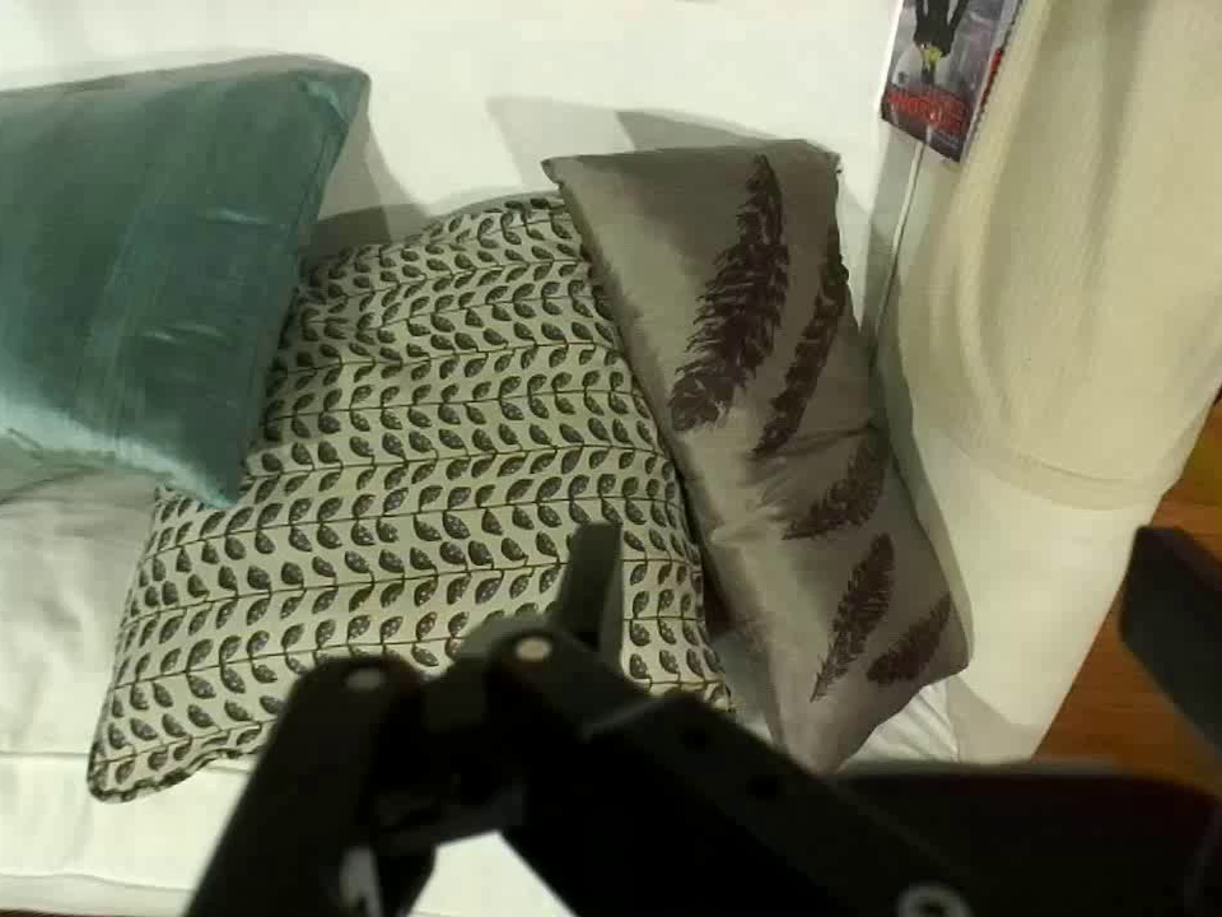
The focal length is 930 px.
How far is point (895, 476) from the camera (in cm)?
82.0
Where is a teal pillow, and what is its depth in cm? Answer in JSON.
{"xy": [93, 212], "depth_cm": 59.7}
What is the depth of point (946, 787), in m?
0.094
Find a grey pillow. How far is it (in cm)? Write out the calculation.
Location: (704, 220)
Edges: (684, 150), (903, 704)
Apparent size = √((903 − 684)² + (704 − 150)²) = 596 px
Physical size ≈ 46.2 cm
Distance from the camera = focal length × physical size ÷ apparent size = 930 × 46.2 ÷ 596 = 72.1 cm
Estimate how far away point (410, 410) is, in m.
0.655
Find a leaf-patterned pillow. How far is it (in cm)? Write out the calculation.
Location: (461, 441)
Edges: (152, 526), (663, 447)
Apparent size = √((663 − 152)² + (526 − 447)²) = 517 px
Physical size ≈ 35.7 cm
Distance from the camera = focal length × physical size ÷ apparent size = 930 × 35.7 ÷ 517 = 64.2 cm
